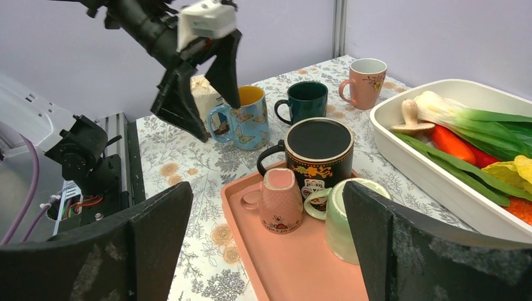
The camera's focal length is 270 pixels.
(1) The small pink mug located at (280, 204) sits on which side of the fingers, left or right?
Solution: right
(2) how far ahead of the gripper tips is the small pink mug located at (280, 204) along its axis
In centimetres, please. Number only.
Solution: 10.5
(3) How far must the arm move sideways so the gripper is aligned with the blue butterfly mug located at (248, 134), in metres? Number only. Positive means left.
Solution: +0.041
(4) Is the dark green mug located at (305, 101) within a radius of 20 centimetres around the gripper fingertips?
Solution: No
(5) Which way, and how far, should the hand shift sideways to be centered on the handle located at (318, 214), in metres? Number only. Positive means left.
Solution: -0.077
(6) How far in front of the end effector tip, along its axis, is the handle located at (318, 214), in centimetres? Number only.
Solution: 11.4
